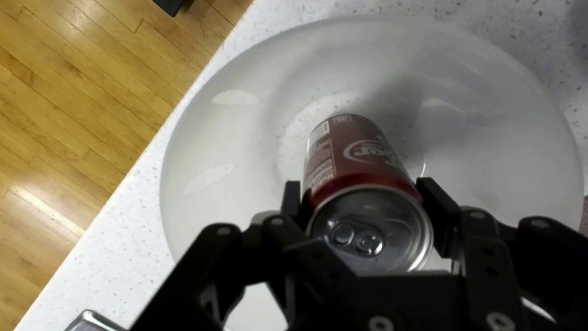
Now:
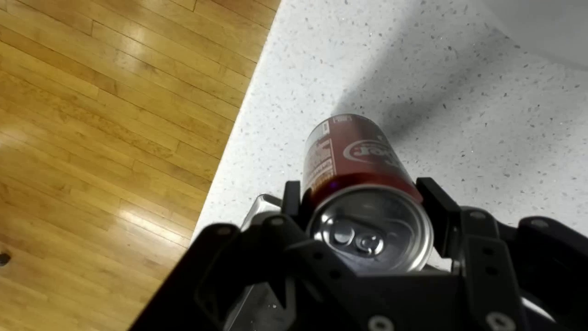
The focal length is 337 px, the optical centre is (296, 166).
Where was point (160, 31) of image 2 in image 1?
[95, 40]
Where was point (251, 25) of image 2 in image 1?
[189, 63]
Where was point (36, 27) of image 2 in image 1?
out of view
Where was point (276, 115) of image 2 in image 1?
[100, 252]
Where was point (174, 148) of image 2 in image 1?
[82, 155]
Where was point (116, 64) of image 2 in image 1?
[38, 56]
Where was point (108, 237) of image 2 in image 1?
out of view
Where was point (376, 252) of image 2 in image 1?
moved
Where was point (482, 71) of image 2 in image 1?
hidden
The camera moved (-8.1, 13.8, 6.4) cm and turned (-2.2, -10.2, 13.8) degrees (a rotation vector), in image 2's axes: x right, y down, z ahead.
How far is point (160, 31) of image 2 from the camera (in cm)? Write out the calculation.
Match in image 1: (95, 40)
Lens distortion: small
Without the rotation = (95, 40) rotated by (2.2, 10.2, -13.8) degrees = (144, 78)
Shift in y = 78 − 31 = 47 px
Pixels from centre = 78 − 166 = -88 px
Depth = (focal length × move down − pixels from centre × move ahead) ÷ shift = (337 × 13.8 − (-88) × 6.4) ÷ 47 = (4650.6 − (-563.2)) ÷ 47 = 5213.8 ÷ 47 = 110.9 cm
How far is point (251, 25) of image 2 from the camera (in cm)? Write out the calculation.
Match in image 1: (189, 63)
Lens distortion: small
Without the rotation = (189, 63) rotated by (2.2, 10.2, -13.8) degrees = (229, 74)
Shift in y = 74 − 25 = 49 px
Pixels from centre = 74 − 166 = -92 px
Depth = (focal length × move down − pixels from centre × move ahead) ÷ shift = (337 × 13.8 − (-92) × 6.4) ÷ 49 = (4650.6 − (-588.8)) ÷ 49 = 5239.4 ÷ 49 = 106.9 cm
